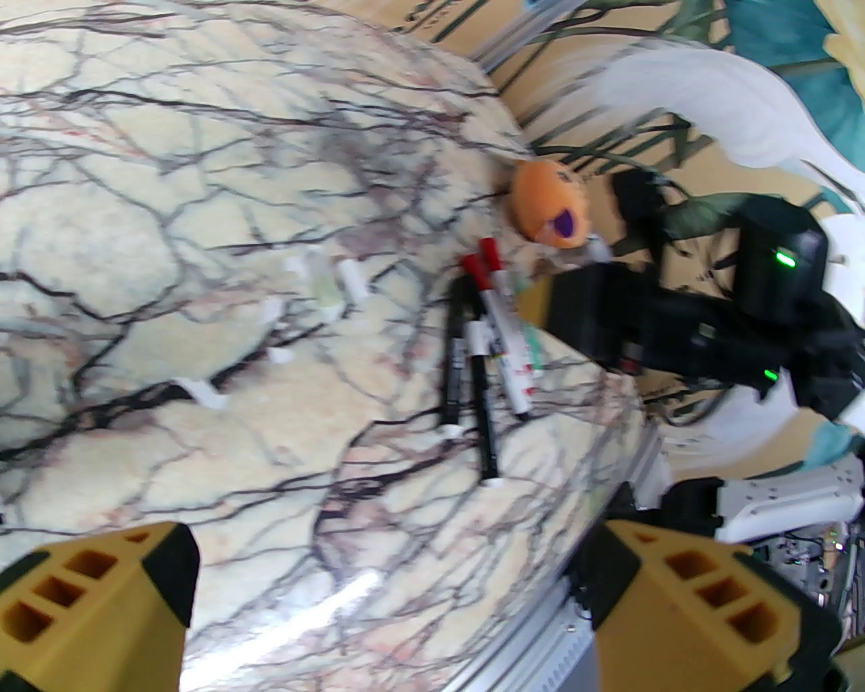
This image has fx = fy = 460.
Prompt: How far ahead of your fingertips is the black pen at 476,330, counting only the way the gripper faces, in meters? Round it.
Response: 0.28

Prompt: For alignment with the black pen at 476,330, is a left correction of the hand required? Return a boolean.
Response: False

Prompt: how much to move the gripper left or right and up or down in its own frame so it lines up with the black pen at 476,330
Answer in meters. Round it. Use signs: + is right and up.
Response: 0.09, -0.09

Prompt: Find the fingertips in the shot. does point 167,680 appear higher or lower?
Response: Lower

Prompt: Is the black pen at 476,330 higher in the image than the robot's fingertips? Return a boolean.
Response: True

